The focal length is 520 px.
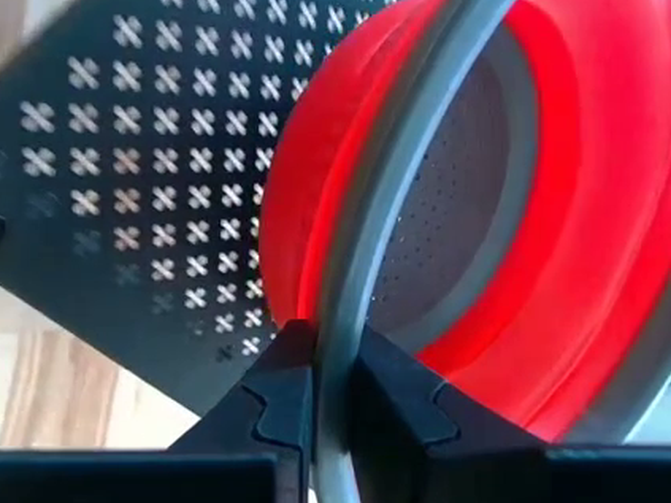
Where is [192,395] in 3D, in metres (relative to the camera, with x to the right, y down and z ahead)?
(-0.050, 0.051, 0.177)

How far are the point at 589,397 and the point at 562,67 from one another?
0.411ft

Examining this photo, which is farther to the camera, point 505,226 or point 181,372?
point 505,226

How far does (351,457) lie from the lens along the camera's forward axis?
9.0 cm

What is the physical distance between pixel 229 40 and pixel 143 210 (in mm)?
55

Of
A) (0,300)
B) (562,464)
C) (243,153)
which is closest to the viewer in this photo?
(562,464)

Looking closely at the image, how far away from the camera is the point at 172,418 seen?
340 mm

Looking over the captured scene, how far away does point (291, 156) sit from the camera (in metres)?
0.14

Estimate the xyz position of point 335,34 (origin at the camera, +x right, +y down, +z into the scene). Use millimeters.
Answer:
(0, -71, 168)

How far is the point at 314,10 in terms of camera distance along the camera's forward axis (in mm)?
161

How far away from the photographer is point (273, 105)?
0.531 ft

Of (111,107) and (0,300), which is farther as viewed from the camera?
(0,300)

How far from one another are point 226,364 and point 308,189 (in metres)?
0.08

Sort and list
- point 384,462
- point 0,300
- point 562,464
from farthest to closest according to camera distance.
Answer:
1. point 0,300
2. point 384,462
3. point 562,464

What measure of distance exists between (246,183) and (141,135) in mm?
37

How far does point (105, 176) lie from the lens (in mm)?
135

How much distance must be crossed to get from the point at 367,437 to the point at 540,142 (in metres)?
0.17

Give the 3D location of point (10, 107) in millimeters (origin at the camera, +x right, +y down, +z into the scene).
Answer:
(-78, -35, 116)

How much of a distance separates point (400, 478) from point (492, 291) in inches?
6.61

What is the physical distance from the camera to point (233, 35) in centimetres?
14.6

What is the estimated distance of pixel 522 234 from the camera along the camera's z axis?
0.729 feet

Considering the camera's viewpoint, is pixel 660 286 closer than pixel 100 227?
No

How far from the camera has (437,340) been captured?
0.22 m
